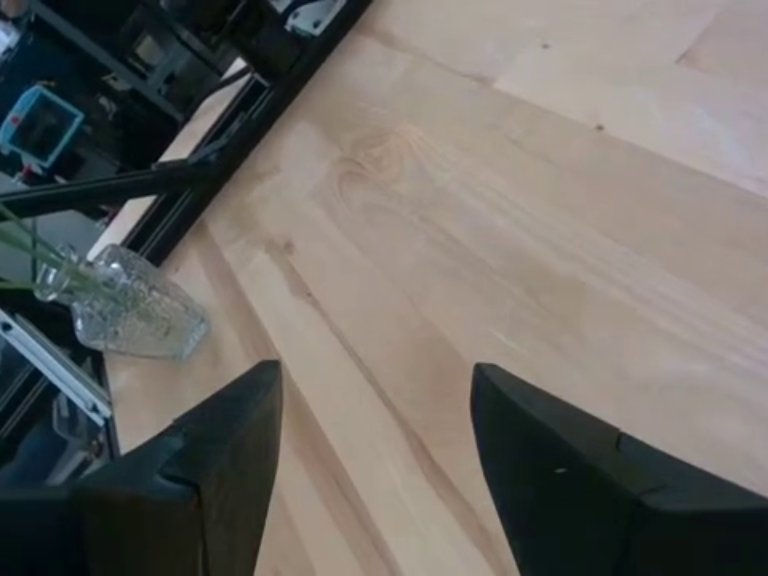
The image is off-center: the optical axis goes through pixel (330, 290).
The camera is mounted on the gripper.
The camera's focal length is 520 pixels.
Could you estimate the x, y, z coordinates of the vase relative to the camera? I'd like them in millimeters, and the axes are x forward, y right, z down.

407, -152, 23

